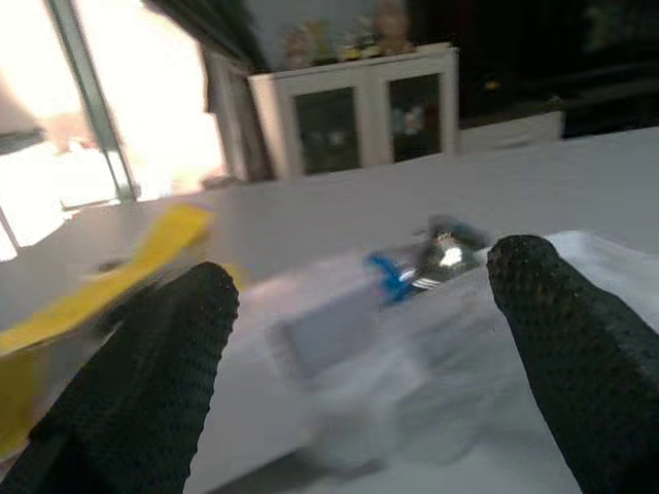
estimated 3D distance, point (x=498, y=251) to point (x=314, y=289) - 111 mm
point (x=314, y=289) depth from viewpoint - 197 mm
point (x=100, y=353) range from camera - 67 mm
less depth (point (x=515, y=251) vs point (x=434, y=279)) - point (x=515, y=251)
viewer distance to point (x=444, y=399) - 214 mm
